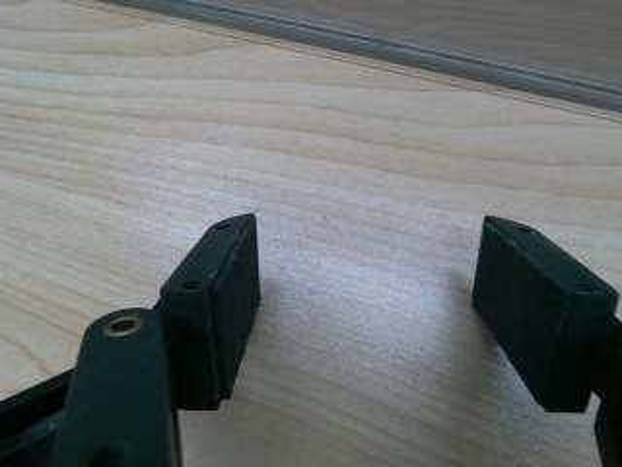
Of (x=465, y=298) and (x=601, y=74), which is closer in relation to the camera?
(x=465, y=298)

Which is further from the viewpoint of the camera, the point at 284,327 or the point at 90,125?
the point at 90,125

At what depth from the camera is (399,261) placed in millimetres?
115

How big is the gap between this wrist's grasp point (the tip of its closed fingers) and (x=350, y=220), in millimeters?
14

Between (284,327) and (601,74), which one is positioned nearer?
(284,327)

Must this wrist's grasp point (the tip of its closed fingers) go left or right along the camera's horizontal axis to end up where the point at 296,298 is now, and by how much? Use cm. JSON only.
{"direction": "left", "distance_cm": 1.9}

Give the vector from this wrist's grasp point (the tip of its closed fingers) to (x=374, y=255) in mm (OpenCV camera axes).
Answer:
(3, 0, 4)

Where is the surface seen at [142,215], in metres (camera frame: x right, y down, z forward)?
(-0.048, -0.005, 0.125)

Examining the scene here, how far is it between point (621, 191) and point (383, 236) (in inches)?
2.98

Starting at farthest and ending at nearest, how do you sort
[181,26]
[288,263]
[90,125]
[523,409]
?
[181,26], [90,125], [288,263], [523,409]

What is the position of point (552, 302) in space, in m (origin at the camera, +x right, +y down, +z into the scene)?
(0.040, 0.011, 0.067)

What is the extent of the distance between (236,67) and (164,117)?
3.3cm

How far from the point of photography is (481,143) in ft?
0.438

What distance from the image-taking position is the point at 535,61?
0.150 metres

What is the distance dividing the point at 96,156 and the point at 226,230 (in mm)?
72

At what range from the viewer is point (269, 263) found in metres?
0.116

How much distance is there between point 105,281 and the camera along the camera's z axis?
0.115 metres

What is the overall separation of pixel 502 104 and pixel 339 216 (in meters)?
0.073

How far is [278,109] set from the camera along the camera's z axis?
143mm

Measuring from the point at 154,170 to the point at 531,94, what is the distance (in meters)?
0.129

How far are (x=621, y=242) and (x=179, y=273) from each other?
11.9 centimetres

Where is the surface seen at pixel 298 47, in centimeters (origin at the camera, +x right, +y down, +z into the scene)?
(-0.5, -6.9, 15.8)

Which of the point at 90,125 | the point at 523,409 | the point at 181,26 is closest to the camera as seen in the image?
the point at 523,409

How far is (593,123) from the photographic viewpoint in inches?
5.37

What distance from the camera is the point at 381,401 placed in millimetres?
97

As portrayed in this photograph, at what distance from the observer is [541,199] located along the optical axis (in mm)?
123

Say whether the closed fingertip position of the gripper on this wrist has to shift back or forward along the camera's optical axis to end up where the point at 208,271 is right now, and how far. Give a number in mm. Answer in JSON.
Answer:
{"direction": "back", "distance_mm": 40}
